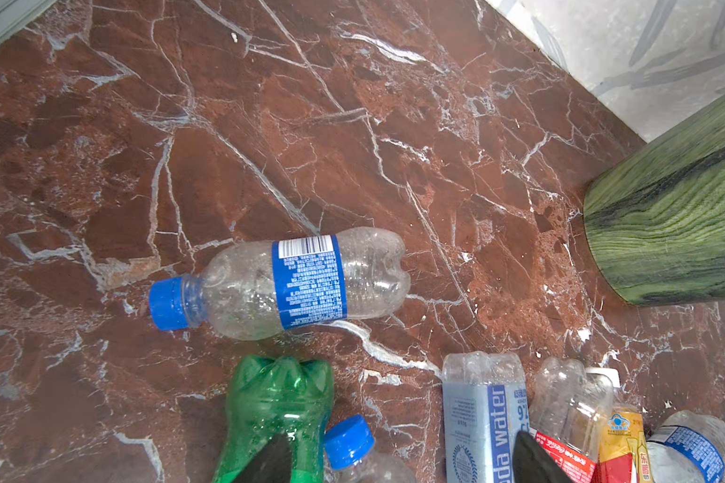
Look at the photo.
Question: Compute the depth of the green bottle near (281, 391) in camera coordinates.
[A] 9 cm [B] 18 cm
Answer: [B]

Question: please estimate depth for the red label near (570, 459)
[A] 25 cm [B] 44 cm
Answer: [A]

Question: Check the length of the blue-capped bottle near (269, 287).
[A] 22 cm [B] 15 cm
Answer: [B]

